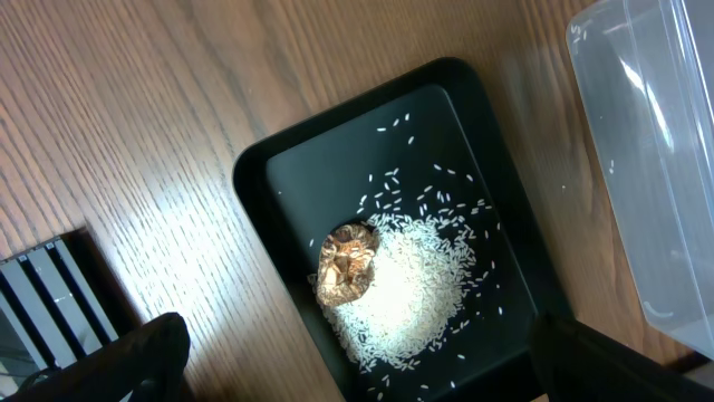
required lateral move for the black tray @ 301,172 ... left
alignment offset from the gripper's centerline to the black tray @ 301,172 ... left 4.5 cm and down 3.2 cm
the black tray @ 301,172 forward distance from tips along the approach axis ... 19.5 cm
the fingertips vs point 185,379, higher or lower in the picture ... higher
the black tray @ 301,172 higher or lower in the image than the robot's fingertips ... higher
